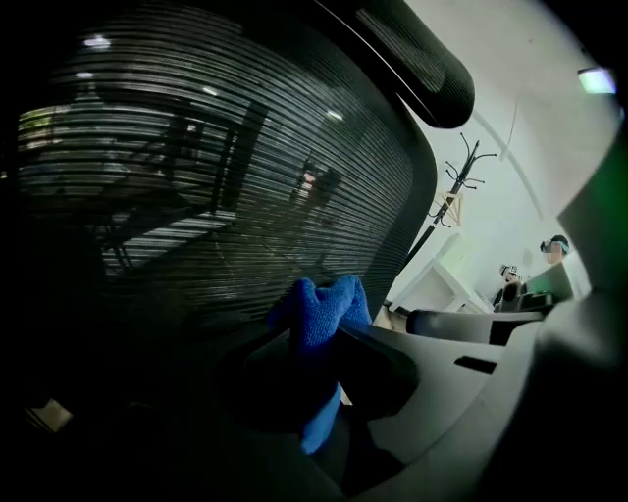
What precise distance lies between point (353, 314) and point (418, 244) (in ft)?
3.903

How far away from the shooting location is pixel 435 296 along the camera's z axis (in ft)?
4.072

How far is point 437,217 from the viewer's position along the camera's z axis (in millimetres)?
879

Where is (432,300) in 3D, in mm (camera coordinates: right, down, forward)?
(1300, 565, 1285)

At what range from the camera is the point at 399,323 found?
1.363m

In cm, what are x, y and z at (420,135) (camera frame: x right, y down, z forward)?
(14.5, -15.0, 14.2)

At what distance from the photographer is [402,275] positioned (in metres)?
1.310

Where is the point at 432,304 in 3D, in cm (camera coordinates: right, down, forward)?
(132.4, 61.9, 130.1)

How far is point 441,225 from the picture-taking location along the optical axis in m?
1.053

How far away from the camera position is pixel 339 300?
95mm

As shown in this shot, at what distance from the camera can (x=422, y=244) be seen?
97.9 centimetres

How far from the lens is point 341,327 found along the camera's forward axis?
0.265ft

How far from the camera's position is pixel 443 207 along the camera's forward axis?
2.737 ft

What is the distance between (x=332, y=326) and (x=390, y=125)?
202 mm
